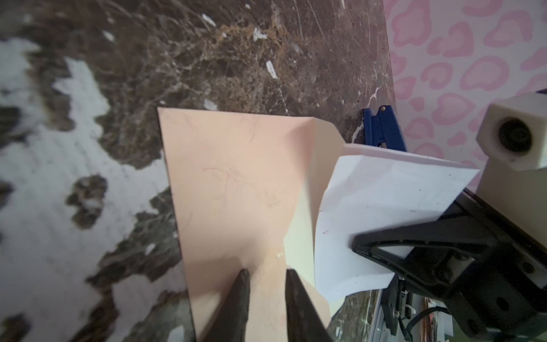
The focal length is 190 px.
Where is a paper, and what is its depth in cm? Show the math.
Pixel: (390, 189)
Endpoints: (315, 280), (414, 154)
Apparent span = sqrt((414 - 315)^2 + (280 - 154)^2) = 160 px
True span: about 10.8 cm
Distance from the camera = focal length * true span / apparent span = 190 * 10.8 / 160 = 12.8 cm
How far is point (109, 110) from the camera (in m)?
0.063
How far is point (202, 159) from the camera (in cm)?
8.5
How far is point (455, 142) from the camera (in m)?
0.486
